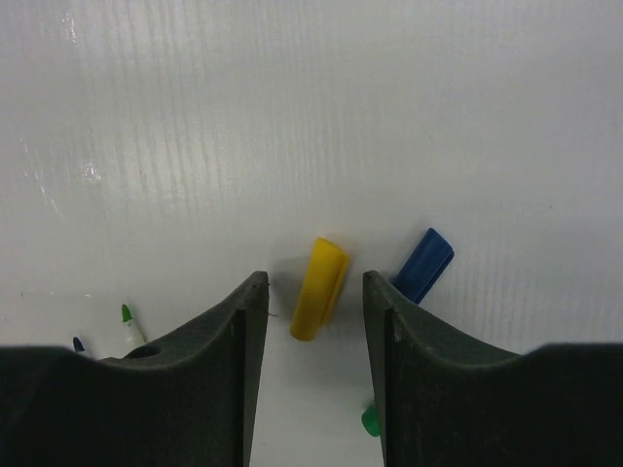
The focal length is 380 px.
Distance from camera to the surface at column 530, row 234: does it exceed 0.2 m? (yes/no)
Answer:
No.
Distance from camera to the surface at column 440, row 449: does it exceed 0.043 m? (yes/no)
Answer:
Yes.
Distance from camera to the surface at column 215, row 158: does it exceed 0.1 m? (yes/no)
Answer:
Yes.
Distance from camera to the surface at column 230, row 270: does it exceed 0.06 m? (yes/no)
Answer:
Yes.
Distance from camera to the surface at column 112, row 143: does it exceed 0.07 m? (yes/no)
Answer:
Yes.
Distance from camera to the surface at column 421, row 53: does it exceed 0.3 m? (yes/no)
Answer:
No.
